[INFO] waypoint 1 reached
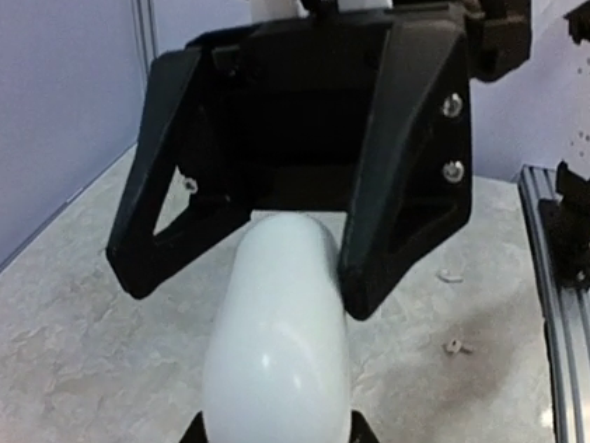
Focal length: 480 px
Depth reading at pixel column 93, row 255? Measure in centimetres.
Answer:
roughly 61.3 cm
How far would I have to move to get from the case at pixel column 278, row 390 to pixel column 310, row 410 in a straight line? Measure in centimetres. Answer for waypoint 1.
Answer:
roughly 0.6 cm
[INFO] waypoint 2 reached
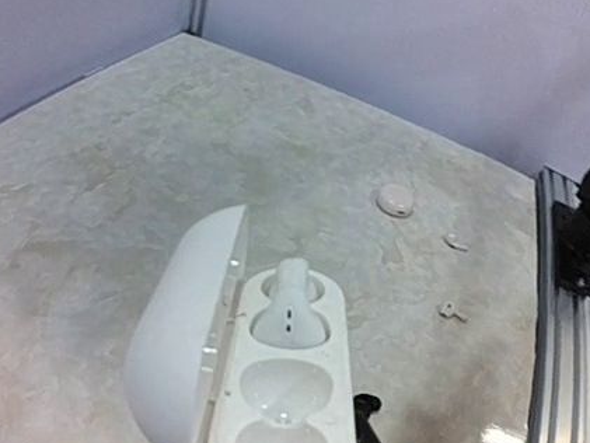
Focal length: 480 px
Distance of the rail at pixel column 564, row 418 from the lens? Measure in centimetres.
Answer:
roughly 40.6 cm
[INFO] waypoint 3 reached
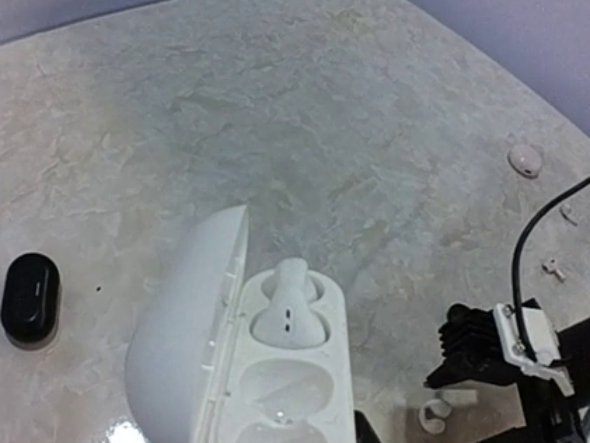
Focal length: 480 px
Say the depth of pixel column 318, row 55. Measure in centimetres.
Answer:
roughly 60.4 cm
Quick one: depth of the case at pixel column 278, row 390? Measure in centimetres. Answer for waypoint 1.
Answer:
roughly 7.2 cm
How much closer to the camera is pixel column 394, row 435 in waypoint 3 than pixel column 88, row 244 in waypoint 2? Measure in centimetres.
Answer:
11.6 cm
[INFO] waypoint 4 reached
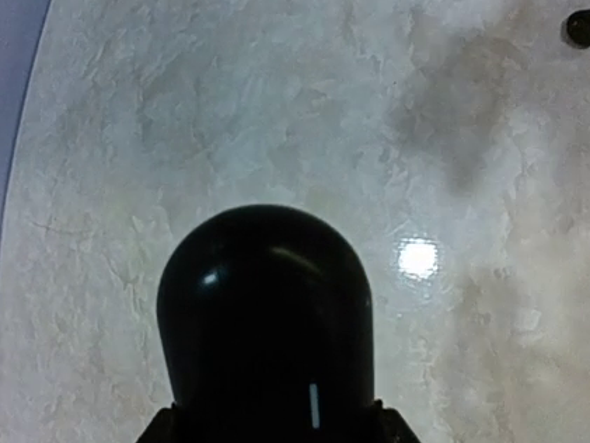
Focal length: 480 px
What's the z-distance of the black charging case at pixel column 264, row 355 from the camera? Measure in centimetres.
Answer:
roughly 7.8 cm
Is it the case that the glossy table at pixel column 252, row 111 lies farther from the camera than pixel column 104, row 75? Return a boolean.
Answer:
false
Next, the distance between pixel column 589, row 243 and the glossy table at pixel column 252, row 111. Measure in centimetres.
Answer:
roughly 24.4 cm
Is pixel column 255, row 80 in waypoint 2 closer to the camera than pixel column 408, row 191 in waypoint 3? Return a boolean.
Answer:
false
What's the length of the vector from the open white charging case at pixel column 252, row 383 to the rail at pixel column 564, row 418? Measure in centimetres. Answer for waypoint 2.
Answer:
roughly 46.4 cm
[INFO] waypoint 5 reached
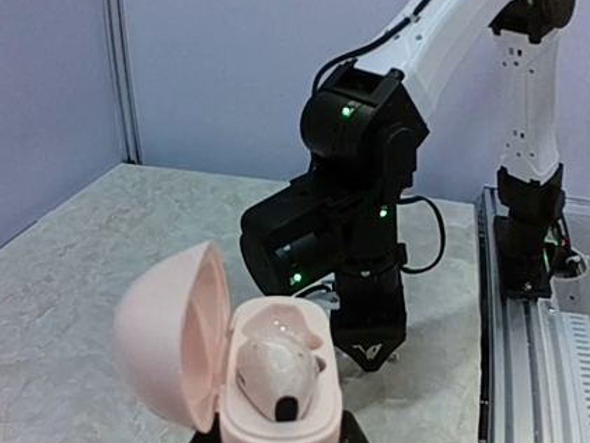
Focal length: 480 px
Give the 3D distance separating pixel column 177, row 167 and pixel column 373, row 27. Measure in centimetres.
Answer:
roughly 51.4 cm
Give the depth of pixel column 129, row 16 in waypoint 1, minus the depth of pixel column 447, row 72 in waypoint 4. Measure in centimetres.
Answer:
50.8 cm
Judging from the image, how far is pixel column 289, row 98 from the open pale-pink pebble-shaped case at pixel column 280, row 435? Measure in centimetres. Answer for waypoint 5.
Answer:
roughly 82.9 cm
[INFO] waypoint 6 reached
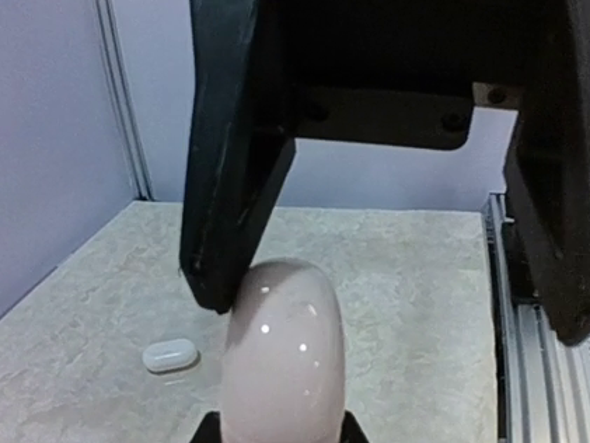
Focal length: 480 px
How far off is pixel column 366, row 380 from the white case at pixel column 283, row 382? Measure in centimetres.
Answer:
roughly 46.6 cm
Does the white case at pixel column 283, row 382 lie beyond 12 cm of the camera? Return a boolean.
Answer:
false
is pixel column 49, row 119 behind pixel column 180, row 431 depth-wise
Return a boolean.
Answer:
true
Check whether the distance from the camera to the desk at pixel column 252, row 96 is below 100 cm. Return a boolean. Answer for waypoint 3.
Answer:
true
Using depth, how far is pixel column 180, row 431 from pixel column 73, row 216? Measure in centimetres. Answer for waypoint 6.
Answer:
roughly 53.8 cm
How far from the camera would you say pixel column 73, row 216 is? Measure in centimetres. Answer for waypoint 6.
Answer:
roughly 84.4 cm
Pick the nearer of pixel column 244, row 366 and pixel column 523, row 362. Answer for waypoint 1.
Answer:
pixel column 244, row 366
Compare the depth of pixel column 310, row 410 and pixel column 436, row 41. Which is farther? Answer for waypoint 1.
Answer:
pixel column 436, row 41
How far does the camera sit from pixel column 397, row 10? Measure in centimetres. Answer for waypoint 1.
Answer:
roughly 13.8 cm
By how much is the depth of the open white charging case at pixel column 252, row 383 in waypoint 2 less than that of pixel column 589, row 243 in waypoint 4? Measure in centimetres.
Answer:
16.1 cm
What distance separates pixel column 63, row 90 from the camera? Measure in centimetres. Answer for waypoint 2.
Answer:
roughly 61.9 cm
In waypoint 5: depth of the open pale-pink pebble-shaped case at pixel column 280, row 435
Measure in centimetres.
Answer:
roughly 6.7 cm
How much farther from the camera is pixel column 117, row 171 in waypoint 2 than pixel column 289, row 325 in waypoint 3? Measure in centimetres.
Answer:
43.0 cm
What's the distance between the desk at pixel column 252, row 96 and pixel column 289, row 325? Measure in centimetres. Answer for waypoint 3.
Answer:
roughly 45.0 cm
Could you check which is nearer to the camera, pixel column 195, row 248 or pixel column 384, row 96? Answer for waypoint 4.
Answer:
pixel column 195, row 248
